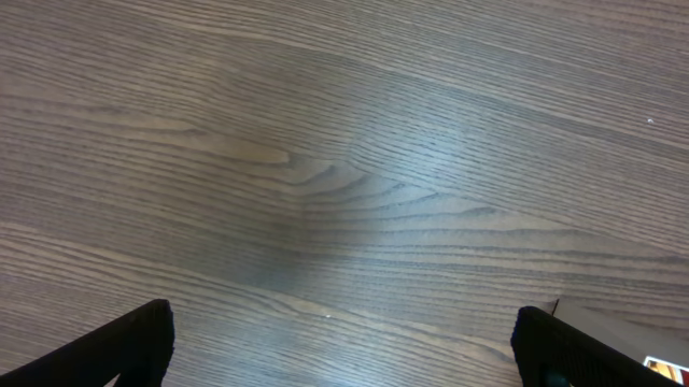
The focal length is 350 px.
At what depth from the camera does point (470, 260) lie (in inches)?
12.33

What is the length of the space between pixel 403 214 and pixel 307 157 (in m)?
0.097

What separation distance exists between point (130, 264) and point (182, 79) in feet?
0.551

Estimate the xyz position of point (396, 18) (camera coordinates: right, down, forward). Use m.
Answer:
(0.042, -0.148, 0.292)

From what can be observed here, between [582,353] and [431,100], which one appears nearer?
[582,353]

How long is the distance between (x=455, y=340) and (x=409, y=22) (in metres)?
0.285

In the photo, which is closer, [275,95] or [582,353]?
[582,353]

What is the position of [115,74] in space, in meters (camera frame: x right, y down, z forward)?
(-0.193, -0.101, 0.290)

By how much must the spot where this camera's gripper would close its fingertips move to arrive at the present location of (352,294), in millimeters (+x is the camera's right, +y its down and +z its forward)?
(6, 55, 218)

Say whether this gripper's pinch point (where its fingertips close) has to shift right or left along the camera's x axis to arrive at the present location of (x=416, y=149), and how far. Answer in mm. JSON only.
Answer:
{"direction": "right", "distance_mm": 61}

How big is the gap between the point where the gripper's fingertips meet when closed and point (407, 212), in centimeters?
22.0

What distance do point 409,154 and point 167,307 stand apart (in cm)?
24.3

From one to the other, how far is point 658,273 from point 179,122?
0.450 m

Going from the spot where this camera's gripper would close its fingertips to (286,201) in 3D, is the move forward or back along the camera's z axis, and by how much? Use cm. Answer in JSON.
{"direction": "forward", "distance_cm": 20.8}

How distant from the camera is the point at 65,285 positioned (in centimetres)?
30.5

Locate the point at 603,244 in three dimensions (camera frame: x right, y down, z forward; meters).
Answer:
(0.234, 0.045, 0.315)

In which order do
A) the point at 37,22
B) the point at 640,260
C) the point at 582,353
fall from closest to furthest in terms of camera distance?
the point at 582,353 < the point at 37,22 < the point at 640,260

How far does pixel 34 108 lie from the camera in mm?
291

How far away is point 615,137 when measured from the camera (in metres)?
0.306

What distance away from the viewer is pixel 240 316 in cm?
31.2

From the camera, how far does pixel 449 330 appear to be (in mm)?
319

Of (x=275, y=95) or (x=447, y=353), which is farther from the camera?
(x=447, y=353)

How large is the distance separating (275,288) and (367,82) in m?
0.197

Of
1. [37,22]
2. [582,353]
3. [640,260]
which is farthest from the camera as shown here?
[640,260]

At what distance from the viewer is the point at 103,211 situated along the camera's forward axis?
30.0 cm

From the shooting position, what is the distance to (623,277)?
12.54 inches

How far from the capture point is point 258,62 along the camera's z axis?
292mm
